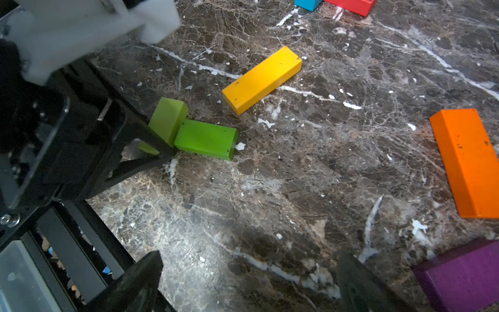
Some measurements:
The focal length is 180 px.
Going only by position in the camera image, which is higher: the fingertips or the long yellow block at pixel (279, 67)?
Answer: the long yellow block at pixel (279, 67)
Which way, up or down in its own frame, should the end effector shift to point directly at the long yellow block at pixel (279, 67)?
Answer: up
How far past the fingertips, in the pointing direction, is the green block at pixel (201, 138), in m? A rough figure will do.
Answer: 0.11
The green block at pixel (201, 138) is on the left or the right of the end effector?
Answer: left
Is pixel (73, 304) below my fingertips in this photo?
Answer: yes
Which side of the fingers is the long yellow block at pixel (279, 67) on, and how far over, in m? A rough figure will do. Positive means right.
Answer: +0.03
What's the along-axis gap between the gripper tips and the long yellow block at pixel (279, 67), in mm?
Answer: 152
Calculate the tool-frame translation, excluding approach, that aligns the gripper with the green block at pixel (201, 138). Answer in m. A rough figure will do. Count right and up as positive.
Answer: -0.05, +0.03
